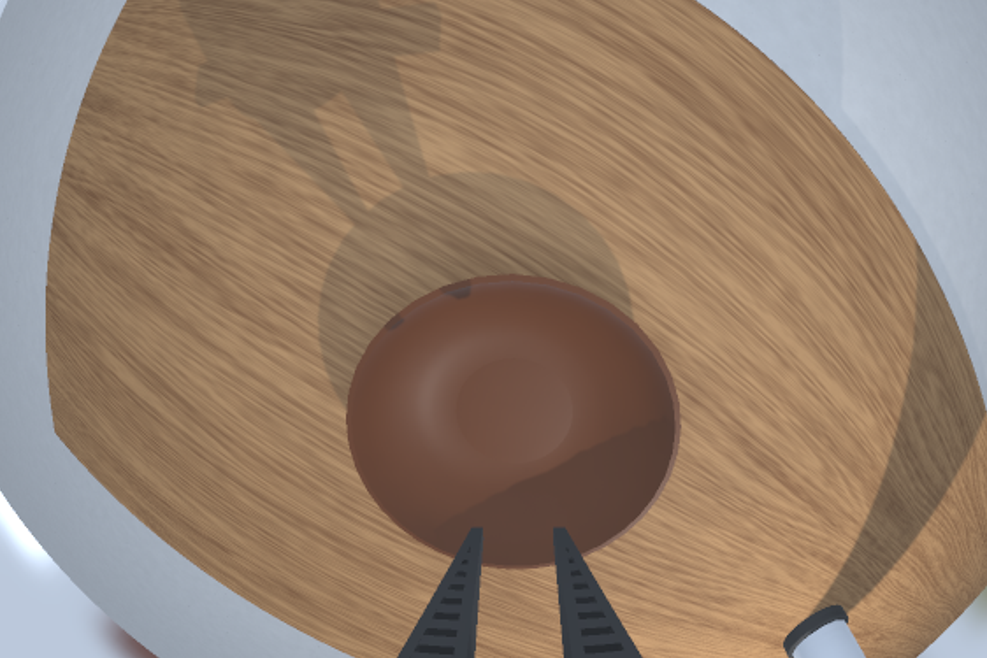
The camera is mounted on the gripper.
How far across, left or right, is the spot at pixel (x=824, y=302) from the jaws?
Right by 7.7 inches.
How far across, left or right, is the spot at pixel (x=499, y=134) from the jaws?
Left by 0.3 inches.
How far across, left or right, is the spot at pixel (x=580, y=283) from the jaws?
Right by 1.3 inches.
